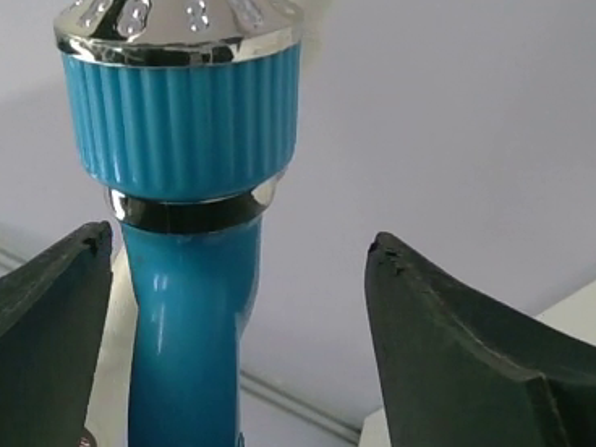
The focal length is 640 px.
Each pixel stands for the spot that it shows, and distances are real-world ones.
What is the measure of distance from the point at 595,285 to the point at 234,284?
0.614m

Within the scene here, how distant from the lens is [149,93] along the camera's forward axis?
8.6 cm

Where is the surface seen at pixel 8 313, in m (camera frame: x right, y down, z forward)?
(-0.043, 0.013, 0.092)

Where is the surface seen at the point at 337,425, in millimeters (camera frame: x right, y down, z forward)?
(59, 313, 1026)

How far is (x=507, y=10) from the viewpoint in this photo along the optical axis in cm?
46.6

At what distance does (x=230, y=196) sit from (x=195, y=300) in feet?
0.061

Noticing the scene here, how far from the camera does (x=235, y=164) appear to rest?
95 millimetres

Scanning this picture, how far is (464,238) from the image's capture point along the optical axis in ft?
2.173

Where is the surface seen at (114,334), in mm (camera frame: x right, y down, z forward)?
(-70, 42, 239)

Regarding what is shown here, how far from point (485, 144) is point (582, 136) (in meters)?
0.076

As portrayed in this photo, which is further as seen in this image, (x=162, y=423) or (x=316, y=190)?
(x=316, y=190)

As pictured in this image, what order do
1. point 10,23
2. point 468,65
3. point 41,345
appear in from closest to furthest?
point 41,345 → point 468,65 → point 10,23

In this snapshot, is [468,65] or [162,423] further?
[468,65]

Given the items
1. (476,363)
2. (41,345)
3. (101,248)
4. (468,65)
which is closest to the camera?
(476,363)

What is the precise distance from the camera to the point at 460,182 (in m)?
0.606

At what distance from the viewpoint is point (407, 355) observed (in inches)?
4.57

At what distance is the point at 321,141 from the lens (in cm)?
61.3

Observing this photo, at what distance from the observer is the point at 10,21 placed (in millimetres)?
605

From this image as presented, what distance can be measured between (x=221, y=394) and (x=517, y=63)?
17.96 inches

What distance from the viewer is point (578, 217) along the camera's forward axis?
0.600m

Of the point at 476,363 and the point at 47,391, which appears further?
the point at 47,391

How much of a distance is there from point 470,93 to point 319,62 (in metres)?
0.128

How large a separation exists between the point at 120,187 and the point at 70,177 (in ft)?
2.372
